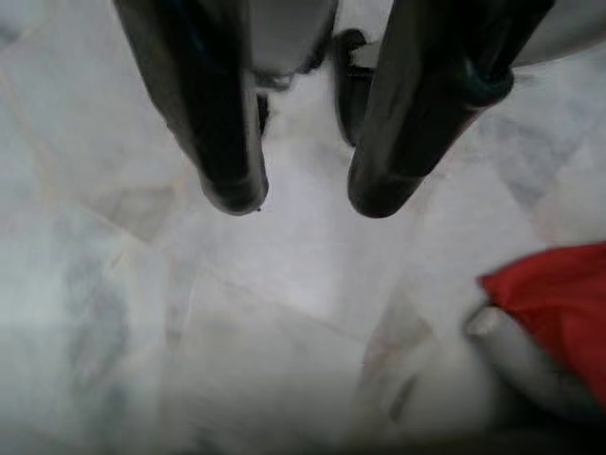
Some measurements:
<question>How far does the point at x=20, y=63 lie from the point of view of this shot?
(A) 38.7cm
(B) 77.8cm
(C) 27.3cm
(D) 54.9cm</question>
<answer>D</answer>
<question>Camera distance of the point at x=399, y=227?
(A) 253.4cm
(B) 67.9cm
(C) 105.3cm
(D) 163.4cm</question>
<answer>B</answer>
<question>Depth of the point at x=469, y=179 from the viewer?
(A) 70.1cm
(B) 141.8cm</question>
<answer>A</answer>
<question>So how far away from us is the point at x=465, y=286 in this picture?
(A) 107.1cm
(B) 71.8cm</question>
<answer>B</answer>
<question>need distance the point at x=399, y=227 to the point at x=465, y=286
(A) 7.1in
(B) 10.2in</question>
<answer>A</answer>
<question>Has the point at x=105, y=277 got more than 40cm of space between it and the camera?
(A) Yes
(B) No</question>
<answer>A</answer>
